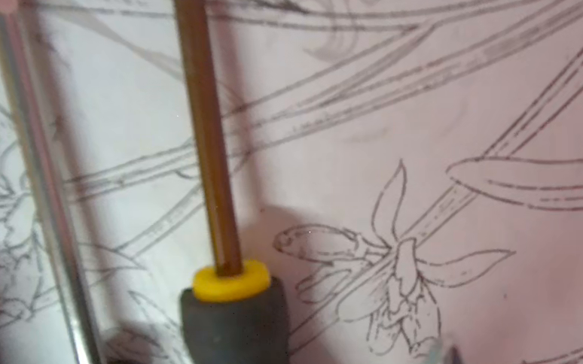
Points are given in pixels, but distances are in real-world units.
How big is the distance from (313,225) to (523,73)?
4.8 centimetres

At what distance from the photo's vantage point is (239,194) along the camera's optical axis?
0.348 ft

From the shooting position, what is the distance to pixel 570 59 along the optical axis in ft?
0.278

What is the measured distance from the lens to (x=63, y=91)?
110mm

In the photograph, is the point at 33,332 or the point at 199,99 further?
the point at 33,332

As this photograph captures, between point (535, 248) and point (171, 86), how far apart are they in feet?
0.242

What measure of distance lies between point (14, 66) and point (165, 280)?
0.137 feet

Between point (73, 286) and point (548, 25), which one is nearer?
point (548, 25)

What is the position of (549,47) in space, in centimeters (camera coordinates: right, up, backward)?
(4.5, 2.3, -8.5)

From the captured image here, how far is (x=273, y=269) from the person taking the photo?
0.108 m

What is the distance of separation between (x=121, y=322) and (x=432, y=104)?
0.078 metres

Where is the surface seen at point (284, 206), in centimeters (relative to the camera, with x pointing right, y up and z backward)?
(-0.1, -0.5, -10.4)

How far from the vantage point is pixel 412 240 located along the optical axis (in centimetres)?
9.9

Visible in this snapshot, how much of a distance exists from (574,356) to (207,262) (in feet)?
0.262

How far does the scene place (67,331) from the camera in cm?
11.2

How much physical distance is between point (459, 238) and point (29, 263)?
0.087 metres

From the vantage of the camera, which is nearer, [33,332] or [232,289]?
[232,289]

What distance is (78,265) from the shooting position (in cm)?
11.1

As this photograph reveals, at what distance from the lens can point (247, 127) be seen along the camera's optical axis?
0.337ft

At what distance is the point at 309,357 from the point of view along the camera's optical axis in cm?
11.1

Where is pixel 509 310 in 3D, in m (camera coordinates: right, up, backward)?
(0.045, -0.025, -0.097)
